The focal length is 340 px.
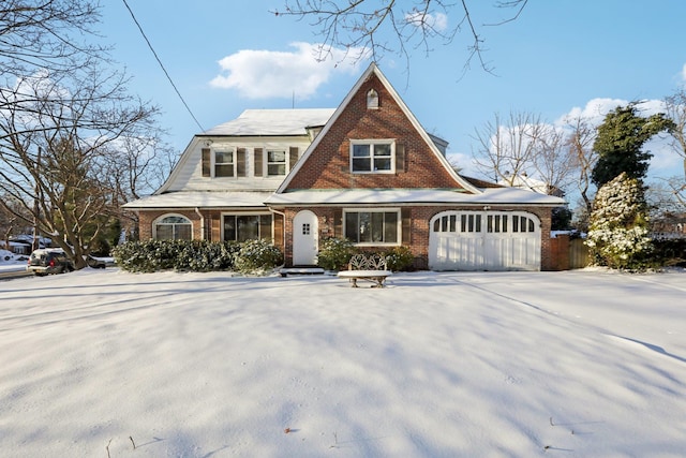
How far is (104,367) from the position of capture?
13.6ft

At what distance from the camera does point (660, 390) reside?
3.76 m

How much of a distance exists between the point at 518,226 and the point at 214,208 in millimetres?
12927

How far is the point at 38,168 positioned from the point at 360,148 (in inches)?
412

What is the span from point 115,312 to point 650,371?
867cm

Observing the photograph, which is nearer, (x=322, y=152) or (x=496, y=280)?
(x=496, y=280)

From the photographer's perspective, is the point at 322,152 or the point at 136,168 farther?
the point at 136,168

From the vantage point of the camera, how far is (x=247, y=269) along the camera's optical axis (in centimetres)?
1271

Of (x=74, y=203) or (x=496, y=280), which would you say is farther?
(x=74, y=203)

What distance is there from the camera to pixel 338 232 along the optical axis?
13734 mm

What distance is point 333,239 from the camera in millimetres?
13367

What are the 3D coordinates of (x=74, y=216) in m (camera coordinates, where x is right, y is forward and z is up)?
(-17.24, 21.94, 0.83)

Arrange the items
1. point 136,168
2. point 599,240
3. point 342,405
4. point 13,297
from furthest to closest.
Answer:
point 136,168 > point 599,240 > point 13,297 > point 342,405

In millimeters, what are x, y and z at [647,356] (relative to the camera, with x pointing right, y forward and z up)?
(4093, 4586, -1712)

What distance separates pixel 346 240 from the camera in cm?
1340

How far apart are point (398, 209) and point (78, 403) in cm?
1169

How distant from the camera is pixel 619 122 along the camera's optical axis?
1780cm

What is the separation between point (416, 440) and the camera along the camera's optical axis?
291cm

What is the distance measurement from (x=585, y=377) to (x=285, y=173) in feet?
47.8

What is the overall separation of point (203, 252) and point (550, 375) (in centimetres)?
1278

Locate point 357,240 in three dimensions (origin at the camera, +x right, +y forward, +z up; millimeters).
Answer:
(592, 13969, -482)

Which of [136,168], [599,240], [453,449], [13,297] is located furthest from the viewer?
[136,168]

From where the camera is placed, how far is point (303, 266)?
13.8 metres
